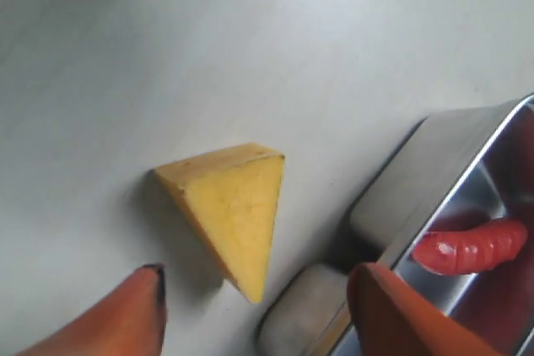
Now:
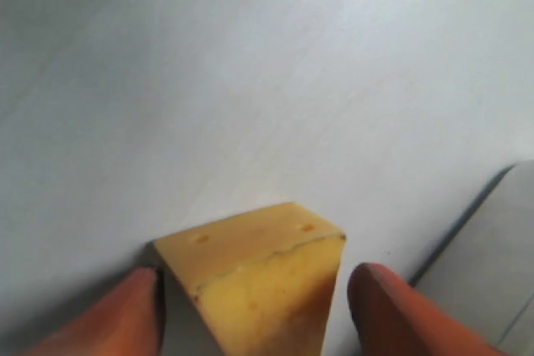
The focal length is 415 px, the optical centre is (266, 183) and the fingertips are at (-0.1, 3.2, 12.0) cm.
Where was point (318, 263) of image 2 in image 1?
[265, 174]
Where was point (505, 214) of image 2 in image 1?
[421, 151]
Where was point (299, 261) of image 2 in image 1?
[251, 172]
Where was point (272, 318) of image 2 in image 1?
[235, 209]
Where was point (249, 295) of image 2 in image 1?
[218, 192]
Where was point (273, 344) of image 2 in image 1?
[238, 229]
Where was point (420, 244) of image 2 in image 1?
[356, 177]
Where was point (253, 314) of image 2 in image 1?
[222, 205]
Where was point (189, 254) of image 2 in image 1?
[177, 171]
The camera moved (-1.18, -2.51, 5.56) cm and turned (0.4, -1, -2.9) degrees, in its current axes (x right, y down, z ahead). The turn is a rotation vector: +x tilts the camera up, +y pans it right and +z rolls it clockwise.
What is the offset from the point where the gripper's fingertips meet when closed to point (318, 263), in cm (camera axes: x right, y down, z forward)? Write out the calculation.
Match in image 1: (265, 174)
Lens distortion: small
Without the rotation = (265, 174) rotated by (-0.4, 1, 2.9) degrees = (273, 177)
Parallax in y = 177 - 263 = -86 px
Pixels from centre = 177 - 183 = -6 px
Depth = (focal length * move down - pixels from centre * move ahead) / parallax = (415 * (-2.51) - (-6) * 5.56) / (-86) = (-1041.65 - (-33.36)) / (-86) = -1008.29 / (-86) = 11.7 cm
Right of the camera = (x - centre x) * depth / focal length = (318 - 266) * 11.7 / 415 = 1.5 cm
Down from the camera = (y - centre y) * depth / focal length = (263 - 183) * 11.7 / 415 = 2.3 cm
Offset = (right, down, depth) - fingertips = (1.5, 2.3, 11.7) - (-0.1, 3.2, 12.0) = (1.6, -0.9, -0.3) cm
Between the fingers? maybe
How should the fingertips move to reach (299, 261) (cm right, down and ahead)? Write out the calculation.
Match in image 1: (251, 172)
Lens distortion: small
Without the rotation = (251, 172) rotated by (-0.4, 1, 2.9) degrees = (259, 174)
Parallax in y = 174 - 261 = -87 px
Pixels from centre = 174 - 183 = -9 px
Depth = (focal length * move down - pixels from centre * move ahead) / parallax = (415 * (-2.51) - (-9) * 5.56) / (-87) = (-1041.65 - (-50.04)) / (-87) = -991.61 / (-87) = 11.4 cm
Right of the camera = (x - centre x) * depth / focal length = (299 - 266) * 11.4 / 415 = 0.9 cm
Down from the camera = (y - centre y) * depth / focal length = (261 - 183) * 11.4 / 415 = 2.1 cm
Offset = (right, down, depth) - fingertips = (0.9, 2.1, 11.4) - (-0.1, 3.2, 12.0) = (1.0, -1.1, -0.6) cm
Between the fingers? maybe
